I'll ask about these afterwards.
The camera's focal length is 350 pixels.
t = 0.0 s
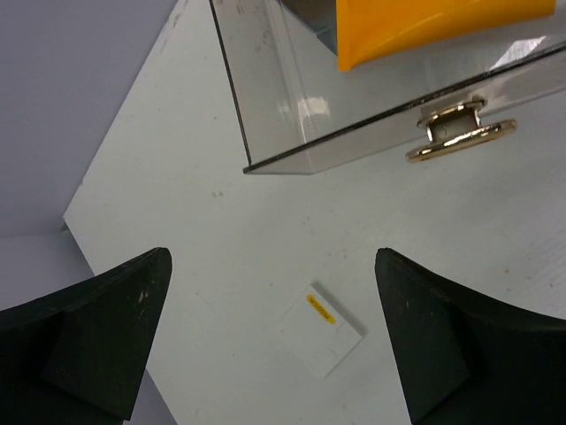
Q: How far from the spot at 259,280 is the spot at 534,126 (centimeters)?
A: 31.1 centimetres
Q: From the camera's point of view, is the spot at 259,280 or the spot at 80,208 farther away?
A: The spot at 80,208
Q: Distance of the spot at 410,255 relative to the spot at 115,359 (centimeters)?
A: 28.4 centimetres
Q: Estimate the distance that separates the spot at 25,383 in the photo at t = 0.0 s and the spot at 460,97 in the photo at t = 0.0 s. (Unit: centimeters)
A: 14.4 centimetres
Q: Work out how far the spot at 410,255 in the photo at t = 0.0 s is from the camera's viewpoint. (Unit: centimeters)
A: 32.9 centimetres
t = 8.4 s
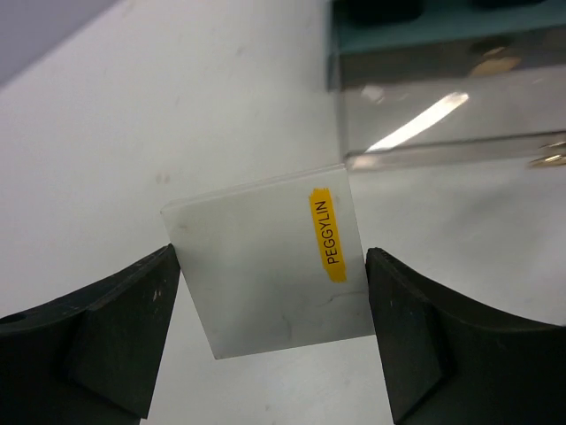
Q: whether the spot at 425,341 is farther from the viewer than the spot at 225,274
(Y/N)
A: N
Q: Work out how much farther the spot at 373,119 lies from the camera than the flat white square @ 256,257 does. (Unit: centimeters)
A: 25.4 centimetres
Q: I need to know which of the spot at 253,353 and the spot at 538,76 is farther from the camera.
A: The spot at 538,76
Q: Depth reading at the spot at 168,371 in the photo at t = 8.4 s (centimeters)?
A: 39.4 centimetres
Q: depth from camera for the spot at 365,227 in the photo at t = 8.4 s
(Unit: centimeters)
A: 38.7 centimetres
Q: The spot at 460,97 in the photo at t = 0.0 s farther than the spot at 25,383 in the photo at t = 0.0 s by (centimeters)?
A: 5.1 centimetres
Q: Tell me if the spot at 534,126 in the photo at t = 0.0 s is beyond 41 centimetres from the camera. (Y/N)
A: N
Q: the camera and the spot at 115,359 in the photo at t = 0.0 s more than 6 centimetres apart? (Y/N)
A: Y
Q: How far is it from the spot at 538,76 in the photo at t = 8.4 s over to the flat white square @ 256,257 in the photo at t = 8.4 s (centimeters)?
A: 41.6 centimetres
